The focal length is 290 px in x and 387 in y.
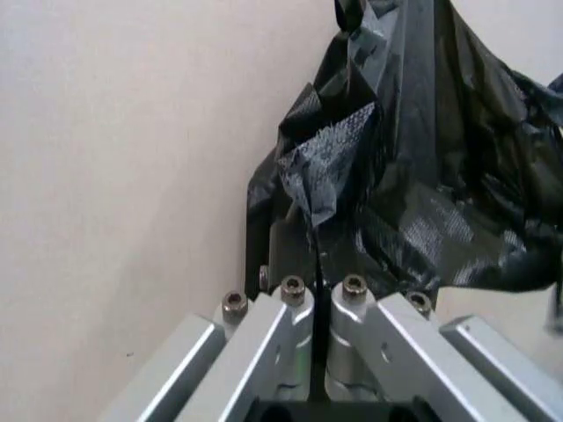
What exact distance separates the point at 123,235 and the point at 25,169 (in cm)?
7.7

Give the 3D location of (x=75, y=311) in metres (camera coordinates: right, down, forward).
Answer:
(-0.186, 0.069, 0.259)

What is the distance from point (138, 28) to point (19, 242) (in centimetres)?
15.9

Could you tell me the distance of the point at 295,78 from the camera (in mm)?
270

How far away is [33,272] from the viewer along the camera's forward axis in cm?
23.7

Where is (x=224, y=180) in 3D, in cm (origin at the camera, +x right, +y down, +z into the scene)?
(-5.1, -2.2, 27.4)

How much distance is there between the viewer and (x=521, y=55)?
0.374 m

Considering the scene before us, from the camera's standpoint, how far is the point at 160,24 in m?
0.217

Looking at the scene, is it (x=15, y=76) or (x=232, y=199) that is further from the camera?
(x=232, y=199)

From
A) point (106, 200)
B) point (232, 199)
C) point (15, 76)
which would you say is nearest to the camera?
point (15, 76)

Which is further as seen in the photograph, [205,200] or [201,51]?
[205,200]

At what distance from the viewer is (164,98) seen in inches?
9.20

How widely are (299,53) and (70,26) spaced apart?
17.8 cm

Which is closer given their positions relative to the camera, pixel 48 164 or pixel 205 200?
pixel 48 164

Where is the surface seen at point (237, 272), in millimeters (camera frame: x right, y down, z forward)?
(-44, 50, 312)

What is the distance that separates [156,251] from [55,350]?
0.375 feet

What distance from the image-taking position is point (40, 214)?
225 millimetres

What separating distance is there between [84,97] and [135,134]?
39 millimetres

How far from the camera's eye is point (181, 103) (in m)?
0.240

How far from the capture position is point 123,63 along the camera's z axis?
0.216 m

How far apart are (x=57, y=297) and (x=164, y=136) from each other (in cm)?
14.4

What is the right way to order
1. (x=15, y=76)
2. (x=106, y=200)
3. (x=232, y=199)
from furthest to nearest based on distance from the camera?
1. (x=232, y=199)
2. (x=106, y=200)
3. (x=15, y=76)

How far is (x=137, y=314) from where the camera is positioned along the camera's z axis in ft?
0.928
